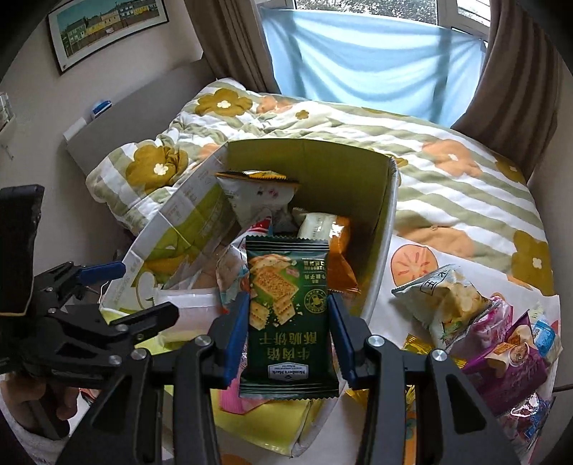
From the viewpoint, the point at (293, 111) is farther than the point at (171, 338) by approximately 27.2 inches.
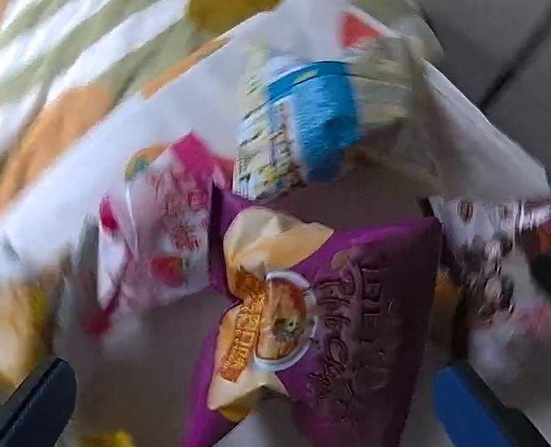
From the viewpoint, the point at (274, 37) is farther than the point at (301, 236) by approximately 6.4 inches.
